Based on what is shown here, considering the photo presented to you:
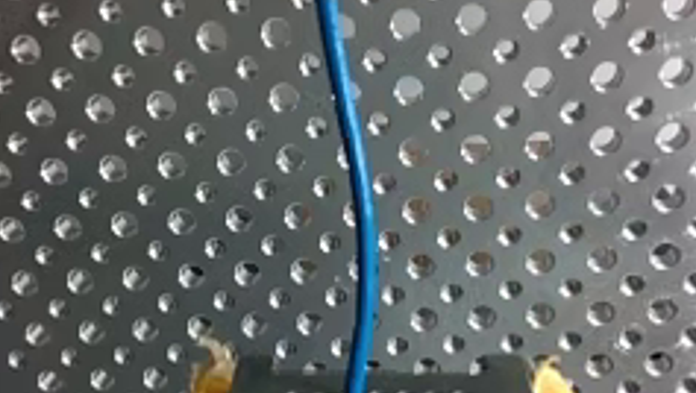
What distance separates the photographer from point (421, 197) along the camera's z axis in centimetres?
29.1

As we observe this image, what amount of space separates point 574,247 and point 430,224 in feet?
0.158

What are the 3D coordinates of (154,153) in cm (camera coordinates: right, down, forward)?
(-6.4, -1.4, 29.5)

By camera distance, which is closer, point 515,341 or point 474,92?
point 474,92

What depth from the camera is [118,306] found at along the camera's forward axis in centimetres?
31.7

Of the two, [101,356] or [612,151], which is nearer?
[612,151]

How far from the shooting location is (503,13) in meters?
0.270

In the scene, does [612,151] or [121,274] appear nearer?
[612,151]

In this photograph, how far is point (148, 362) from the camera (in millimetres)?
321

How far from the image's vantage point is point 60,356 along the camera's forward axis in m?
0.323

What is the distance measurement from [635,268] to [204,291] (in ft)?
0.484

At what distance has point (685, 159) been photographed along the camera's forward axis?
0.279m

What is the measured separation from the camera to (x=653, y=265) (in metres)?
0.291

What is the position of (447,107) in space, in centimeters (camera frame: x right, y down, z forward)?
(3.1, -2.8, 28.1)

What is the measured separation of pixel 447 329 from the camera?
305mm

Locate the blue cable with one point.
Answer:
(356,180)

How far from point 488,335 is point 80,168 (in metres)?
0.150
